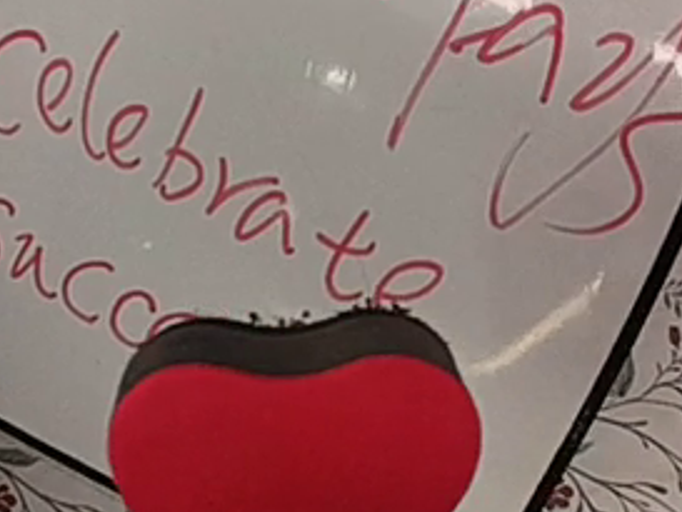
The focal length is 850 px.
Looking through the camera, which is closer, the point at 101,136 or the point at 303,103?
the point at 303,103

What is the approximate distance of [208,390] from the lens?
0.08 metres

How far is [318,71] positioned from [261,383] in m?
0.19

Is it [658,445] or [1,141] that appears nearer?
[1,141]

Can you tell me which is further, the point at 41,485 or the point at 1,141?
the point at 41,485

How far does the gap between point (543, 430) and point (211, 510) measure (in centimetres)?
21.7

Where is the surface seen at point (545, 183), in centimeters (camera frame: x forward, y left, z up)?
(25.3, -6.2, 2.1)

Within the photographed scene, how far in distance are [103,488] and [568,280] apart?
227 mm

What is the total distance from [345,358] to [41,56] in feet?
0.77

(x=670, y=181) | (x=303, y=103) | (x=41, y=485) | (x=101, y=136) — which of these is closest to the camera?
(x=670, y=181)

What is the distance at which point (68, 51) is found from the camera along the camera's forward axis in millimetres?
275

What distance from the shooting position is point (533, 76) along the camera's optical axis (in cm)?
24.2

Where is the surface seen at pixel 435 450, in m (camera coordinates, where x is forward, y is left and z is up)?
(0.083, -0.009, -0.019)

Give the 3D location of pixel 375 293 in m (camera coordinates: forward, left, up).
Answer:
(0.279, -0.011, -0.012)

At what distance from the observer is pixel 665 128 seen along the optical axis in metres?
0.24

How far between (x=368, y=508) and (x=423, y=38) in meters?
0.19

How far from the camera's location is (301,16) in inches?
9.91

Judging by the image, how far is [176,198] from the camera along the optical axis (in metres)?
0.28

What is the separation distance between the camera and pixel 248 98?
265 millimetres

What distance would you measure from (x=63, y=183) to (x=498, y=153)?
0.15 meters

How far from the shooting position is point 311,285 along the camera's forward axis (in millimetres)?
285

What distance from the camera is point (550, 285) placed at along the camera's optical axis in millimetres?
263

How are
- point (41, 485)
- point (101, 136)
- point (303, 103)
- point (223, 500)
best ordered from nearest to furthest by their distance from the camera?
point (223, 500), point (303, 103), point (101, 136), point (41, 485)
